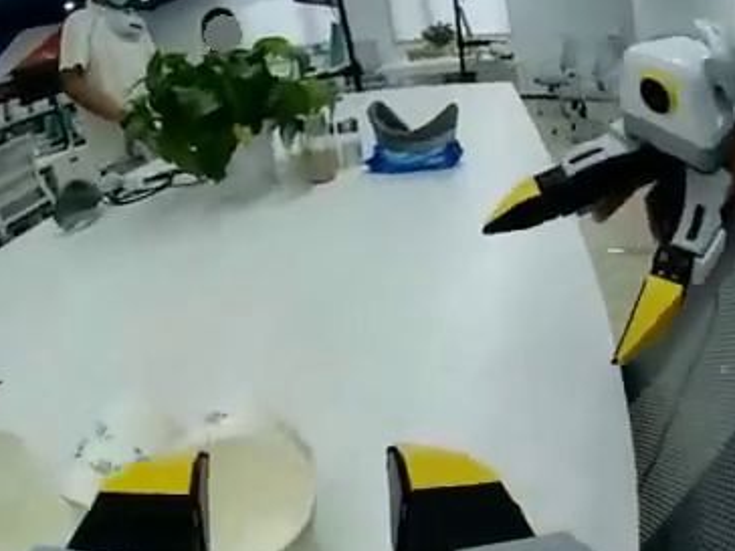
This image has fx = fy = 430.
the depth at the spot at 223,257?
around 55.4 centimetres
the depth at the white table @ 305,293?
around 45.3 centimetres
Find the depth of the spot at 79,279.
around 55.1 centimetres
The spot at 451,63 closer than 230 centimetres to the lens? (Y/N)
N
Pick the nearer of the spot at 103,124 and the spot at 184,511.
the spot at 184,511
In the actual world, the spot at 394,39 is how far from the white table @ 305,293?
around 556.7 centimetres
